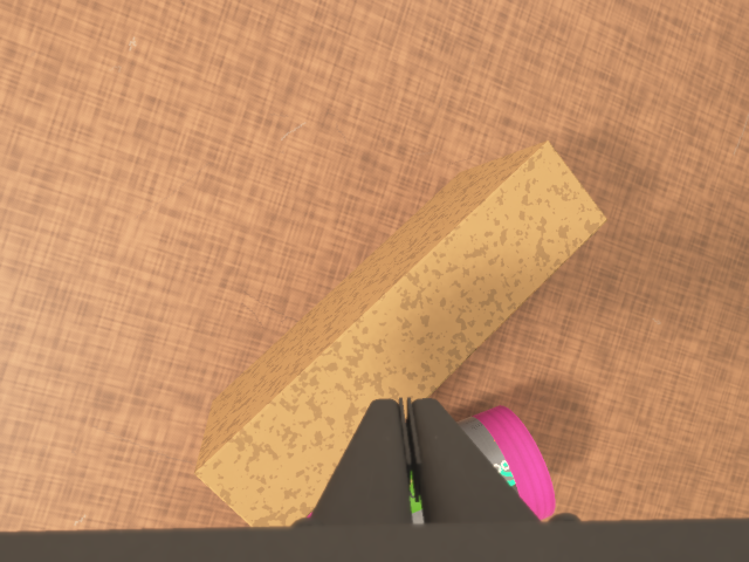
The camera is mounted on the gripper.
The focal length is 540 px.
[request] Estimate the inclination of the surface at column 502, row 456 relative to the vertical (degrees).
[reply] 51°
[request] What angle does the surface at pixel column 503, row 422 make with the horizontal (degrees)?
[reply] 71°
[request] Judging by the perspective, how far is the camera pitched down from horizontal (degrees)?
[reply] 77°
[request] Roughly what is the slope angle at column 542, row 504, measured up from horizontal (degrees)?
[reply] 18°
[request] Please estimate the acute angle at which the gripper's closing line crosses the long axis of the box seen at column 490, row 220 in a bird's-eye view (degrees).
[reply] 42°
